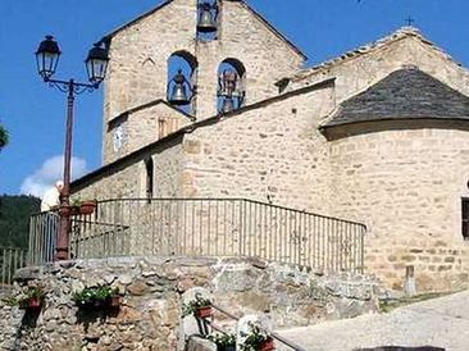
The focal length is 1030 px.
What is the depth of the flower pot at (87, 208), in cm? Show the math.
Opposite edges: (79, 207), (96, 207)
True size ≈ 30.3 cm
Size in the image = 96 - 79 = 17 px
Depth = focal length × true size / size in the image = 1030 × 30.3 / 17 = 1835.8 cm
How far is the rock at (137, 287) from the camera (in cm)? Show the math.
Opposite edges: (126, 288), (147, 288)
True size ≈ 36.0 cm
Size in the image = 147 - 126 = 21 px
Depth = focal length × true size / size in the image = 1030 × 36.0 / 21 = 1765.7 cm
